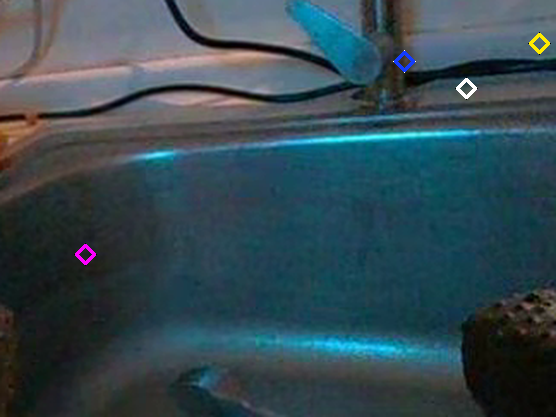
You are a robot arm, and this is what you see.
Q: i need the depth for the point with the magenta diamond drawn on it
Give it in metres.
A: 0.492 m
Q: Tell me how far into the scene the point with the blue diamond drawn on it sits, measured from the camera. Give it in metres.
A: 0.531 m
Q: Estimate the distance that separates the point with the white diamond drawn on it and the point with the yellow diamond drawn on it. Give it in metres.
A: 0.058 m
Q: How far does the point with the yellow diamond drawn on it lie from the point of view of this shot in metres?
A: 0.514 m
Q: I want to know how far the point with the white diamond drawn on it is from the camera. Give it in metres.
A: 0.515 m
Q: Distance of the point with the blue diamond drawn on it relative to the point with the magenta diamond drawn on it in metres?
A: 0.277 m
